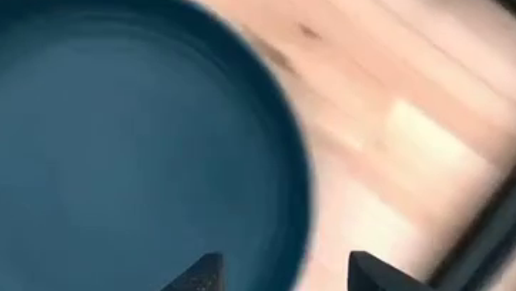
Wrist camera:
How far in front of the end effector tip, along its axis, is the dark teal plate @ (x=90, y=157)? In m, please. 0.128
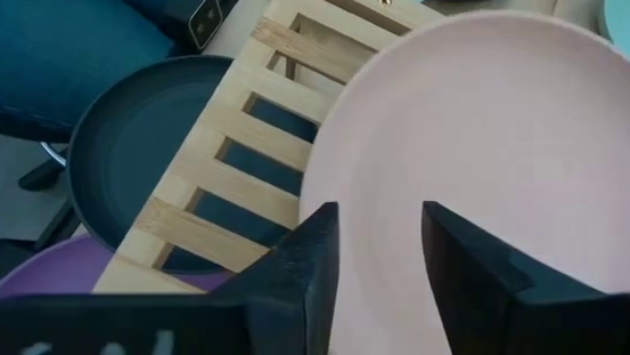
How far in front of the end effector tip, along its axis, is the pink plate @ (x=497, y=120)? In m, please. 0.075
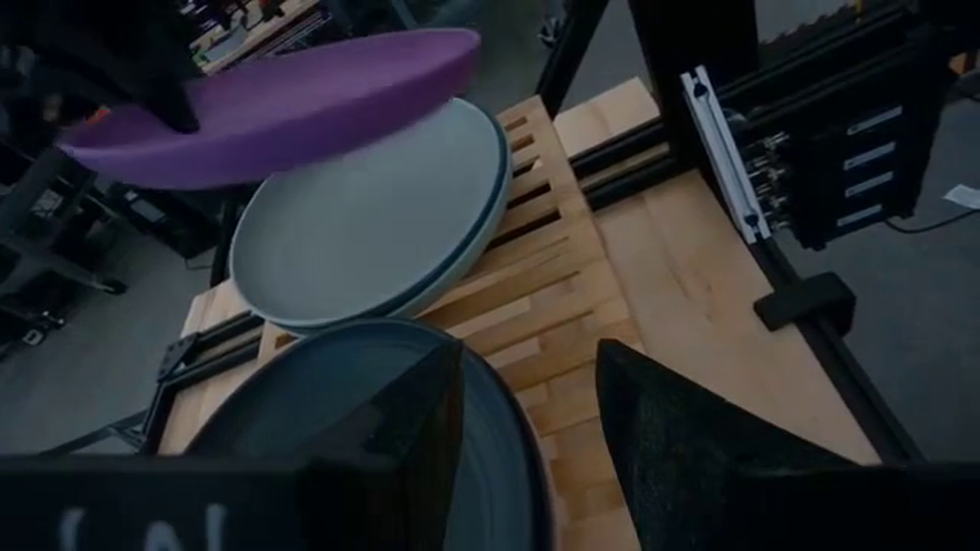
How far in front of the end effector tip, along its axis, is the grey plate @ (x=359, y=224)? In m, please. 0.219
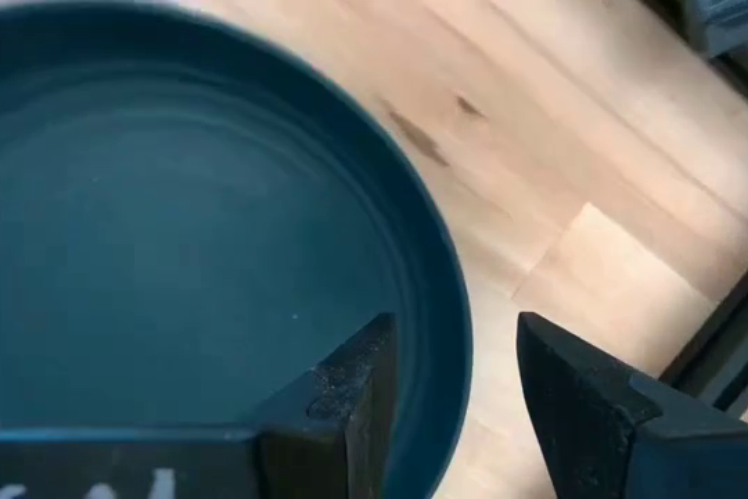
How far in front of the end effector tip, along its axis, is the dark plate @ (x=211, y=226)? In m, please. 0.052
